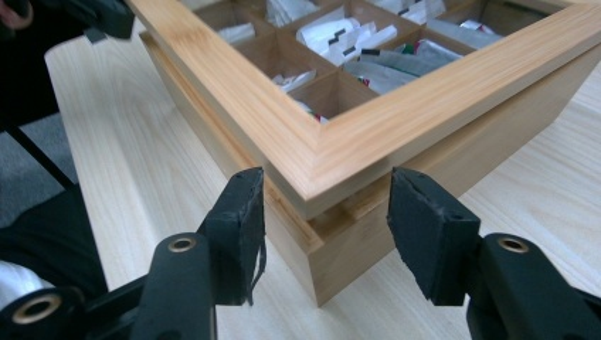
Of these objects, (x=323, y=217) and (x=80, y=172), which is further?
(x=80, y=172)

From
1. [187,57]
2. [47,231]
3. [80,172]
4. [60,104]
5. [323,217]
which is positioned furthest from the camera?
[60,104]

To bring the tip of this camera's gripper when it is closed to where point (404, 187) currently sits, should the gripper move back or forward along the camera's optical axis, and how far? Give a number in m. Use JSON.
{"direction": "back", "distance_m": 0.026}

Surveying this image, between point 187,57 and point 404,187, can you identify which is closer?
point 404,187

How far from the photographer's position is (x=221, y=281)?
71mm

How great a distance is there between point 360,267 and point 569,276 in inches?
4.53

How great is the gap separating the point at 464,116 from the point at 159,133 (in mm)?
247

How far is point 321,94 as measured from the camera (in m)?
0.18

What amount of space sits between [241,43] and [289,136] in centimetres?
16.6

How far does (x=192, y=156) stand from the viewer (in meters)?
0.25

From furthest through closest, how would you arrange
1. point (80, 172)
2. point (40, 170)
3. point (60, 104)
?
1. point (40, 170)
2. point (60, 104)
3. point (80, 172)

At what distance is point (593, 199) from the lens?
19.5 cm

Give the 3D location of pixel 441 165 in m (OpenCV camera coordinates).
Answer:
(0.059, -0.002, 0.129)

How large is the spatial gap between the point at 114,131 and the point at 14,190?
119.3 centimetres

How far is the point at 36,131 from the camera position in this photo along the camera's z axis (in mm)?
1314

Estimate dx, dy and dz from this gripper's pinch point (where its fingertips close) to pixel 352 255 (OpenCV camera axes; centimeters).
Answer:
(1.6, 3.4, 3.4)

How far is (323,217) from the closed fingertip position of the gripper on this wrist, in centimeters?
1.5

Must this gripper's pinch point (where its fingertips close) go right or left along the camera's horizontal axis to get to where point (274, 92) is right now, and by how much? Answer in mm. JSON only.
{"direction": "left", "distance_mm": 19}

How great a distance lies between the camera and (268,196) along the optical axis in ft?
0.38

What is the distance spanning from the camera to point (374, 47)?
0.630 ft

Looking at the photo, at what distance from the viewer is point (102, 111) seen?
0.998 feet

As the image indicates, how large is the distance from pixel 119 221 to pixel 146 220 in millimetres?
21

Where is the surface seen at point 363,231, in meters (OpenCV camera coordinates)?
(0.028, 0.027, 0.134)

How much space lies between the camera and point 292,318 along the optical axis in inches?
6.66

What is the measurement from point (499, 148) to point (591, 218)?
7.2 cm

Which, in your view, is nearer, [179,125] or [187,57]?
[187,57]

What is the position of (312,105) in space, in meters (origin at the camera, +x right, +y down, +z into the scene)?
(0.008, -0.038, 0.183)
